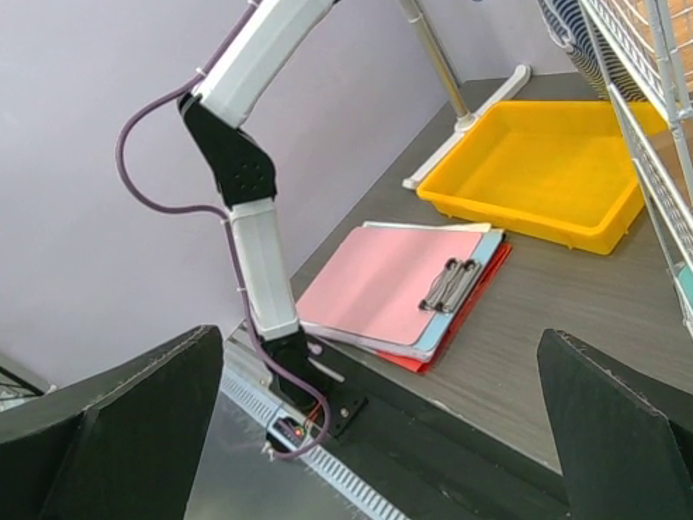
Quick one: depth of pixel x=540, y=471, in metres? 0.565 metres
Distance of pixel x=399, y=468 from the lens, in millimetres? 664 millimetres
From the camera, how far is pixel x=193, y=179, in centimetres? 99.5 centimetres
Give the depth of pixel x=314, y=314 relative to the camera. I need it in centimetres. 94.8 centimetres
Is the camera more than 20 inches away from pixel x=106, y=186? Yes
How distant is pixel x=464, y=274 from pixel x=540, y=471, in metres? 0.305 metres
